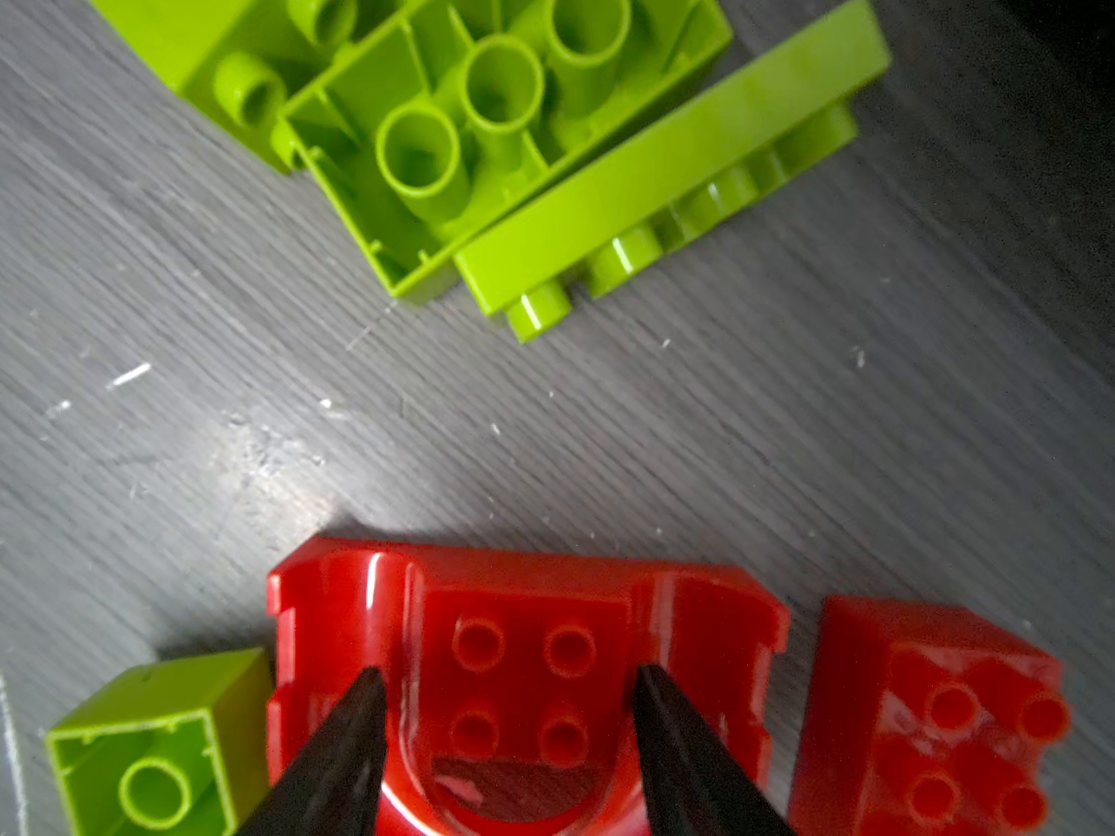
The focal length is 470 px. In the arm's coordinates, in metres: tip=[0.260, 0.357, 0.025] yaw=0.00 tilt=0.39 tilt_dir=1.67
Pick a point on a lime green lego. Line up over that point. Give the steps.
Lime green lego: pixel (159, 764)
Where the gripper would land: (524, 688)
Error right in the picture: about -0.068 m
Error up in the picture: about -0.009 m
Picture right, in the arm's axes = (cos(yaw), sin(yaw)) = (cos(0.00), sin(0.00)) = (1.000, 0.000)
Picture up, in the arm's axes = (-sin(yaw), cos(yaw)) = (0.000, 1.000)
Move = error right * picture right + error up * picture up = -0.068 * (1.000, 0.000) + (-0.009) * (0.000, 1.000) = (-0.068, -0.009) m
Goal = tip + move = (0.260, 0.357) + (-0.068, -0.009) = (0.192, 0.348) m
Distance to move = sqrt((-0.068)^2 + (-0.009)^2) = 0.069 m
Lined up already (within 0.02 m)? 0.069 >= 0.02, so no
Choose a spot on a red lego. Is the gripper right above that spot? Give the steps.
Red lego: pixel (939, 712)
Where the gripper would land: (524, 688)
Error right in the picture: about 0.075 m
Error up in the picture: about 0.003 m
Picture right, in the arm's axes = (cos(yaw), sin(yaw)) = (cos(0.00), sin(0.00)) = (1.000, 0.000)
Picture up, in the arm's axes = (-sin(yaw), cos(yaw)) = (0.000, 1.000)
Move = error right * picture right + error up * picture up = 0.075 * (1.000, 0.000) + 0.003 * (0.000, 1.000) = (0.075, 0.003) m
Goal = tip + move = (0.260, 0.357) + (0.075, 0.003) = (0.335, 0.360) m
Distance to move = sqrt(0.075^2 + 0.003^2) = 0.075 m
Lined up (within 0.02 m)? 0.075 >= 0.02, so no
